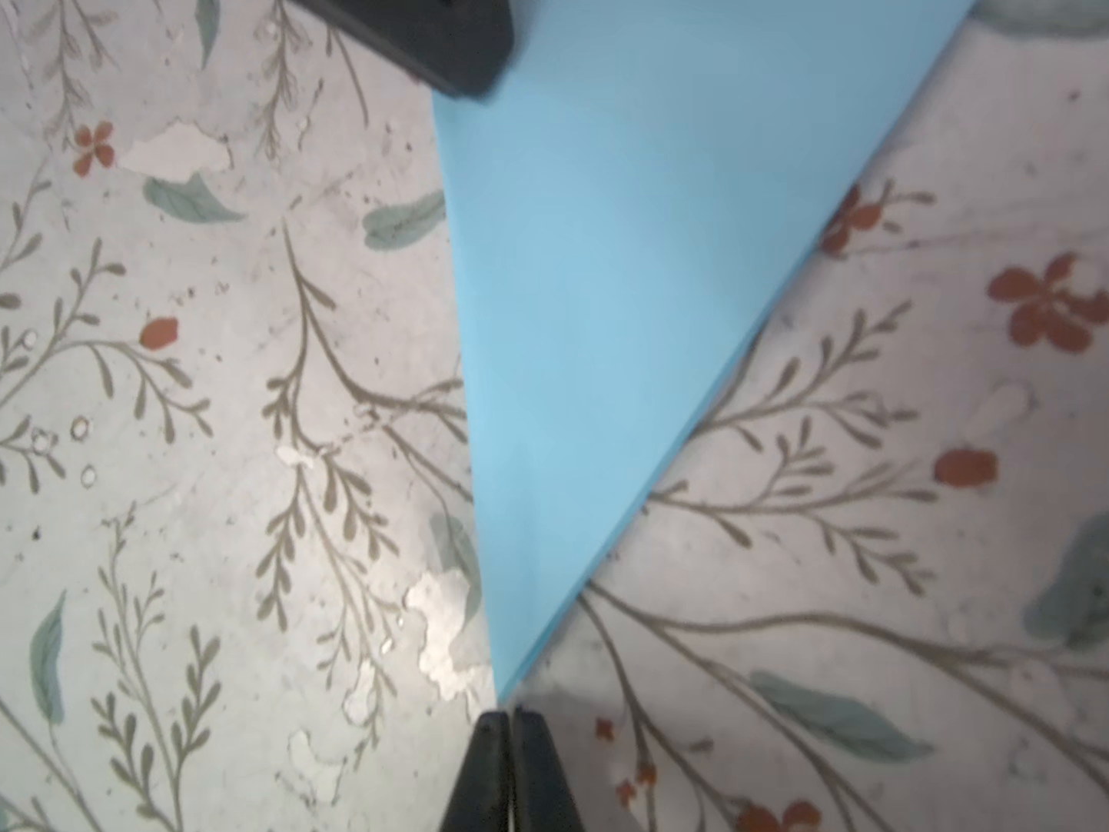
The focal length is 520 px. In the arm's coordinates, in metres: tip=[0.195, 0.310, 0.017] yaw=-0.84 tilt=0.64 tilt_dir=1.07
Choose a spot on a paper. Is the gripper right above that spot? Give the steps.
Paper: pixel (672, 136)
Going straight down, the gripper lands at: (513, 733)
Gap right in the picture ≈ 0.034 m
Gap up in the picture ≈ 0.108 m
Picture right, in the arm's axes = (cos(yaw), sin(yaw)) = (cos(-0.84), sin(-0.84)) = (0.667, -0.745)
Picture up, in the arm's axes = (-sin(yaw), cos(yaw)) = (0.745, 0.667)
Move = gap right × picture right + gap up × picture up = 0.034 × (0.667, -0.745) + 0.108 × (0.745, 0.667) = (0.103, 0.047) m
Target = tip + move = (0.195, 0.310) + (0.103, 0.047) = (0.298, 0.357) m
Length of the move = √(0.103² + 0.047²) = 0.113 m
Lined up (within 0.02 m)? 0.113 ≥ 0.02, so no
